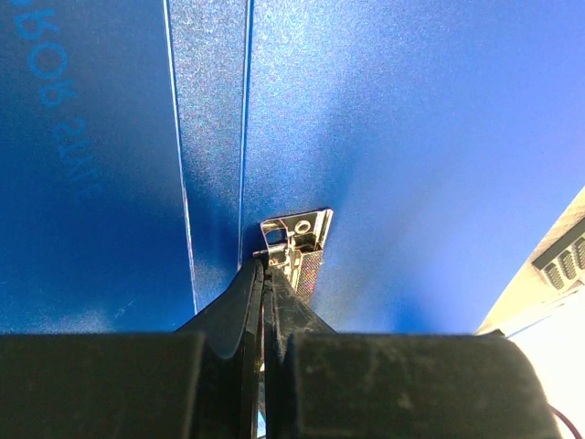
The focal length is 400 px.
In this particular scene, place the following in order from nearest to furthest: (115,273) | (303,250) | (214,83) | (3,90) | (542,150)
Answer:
(3,90)
(214,83)
(115,273)
(303,250)
(542,150)

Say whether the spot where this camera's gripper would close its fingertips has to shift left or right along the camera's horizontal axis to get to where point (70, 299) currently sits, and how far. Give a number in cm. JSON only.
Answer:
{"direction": "left", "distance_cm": 5.2}

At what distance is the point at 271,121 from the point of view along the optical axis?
0.353ft

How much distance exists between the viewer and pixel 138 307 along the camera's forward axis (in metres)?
0.129

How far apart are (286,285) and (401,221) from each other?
0.082 meters

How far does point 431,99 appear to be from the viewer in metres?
0.134

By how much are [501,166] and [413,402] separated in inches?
7.17

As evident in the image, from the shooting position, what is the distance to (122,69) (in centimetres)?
7.9

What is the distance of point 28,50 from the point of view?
6.9cm

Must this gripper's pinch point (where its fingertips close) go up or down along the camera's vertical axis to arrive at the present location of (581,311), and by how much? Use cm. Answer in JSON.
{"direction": "down", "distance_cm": 12.2}

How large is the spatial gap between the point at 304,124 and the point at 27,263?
0.083 metres

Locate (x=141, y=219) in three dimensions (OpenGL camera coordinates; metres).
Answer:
(-0.042, 0.000, -0.106)

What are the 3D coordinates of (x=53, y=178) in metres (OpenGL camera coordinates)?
(-0.055, 0.009, -0.086)

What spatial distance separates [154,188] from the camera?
0.335 feet

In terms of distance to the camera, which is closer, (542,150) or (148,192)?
(148,192)

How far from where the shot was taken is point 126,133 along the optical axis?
89mm

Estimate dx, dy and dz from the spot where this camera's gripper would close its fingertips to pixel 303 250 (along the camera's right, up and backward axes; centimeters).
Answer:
(1.7, 0.7, -0.3)

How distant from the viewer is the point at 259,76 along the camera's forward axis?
9.7 centimetres

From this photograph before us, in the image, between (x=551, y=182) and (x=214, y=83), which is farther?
(x=551, y=182)

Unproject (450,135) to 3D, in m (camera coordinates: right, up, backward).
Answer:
(0.059, 0.031, -0.152)

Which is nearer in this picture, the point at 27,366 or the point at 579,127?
the point at 27,366

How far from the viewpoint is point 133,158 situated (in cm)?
9.3

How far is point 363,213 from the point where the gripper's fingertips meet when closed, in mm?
47

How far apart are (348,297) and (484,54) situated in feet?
0.400

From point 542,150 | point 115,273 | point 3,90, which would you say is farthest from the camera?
point 542,150

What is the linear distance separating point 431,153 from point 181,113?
10.0cm

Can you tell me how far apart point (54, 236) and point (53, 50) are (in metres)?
0.046
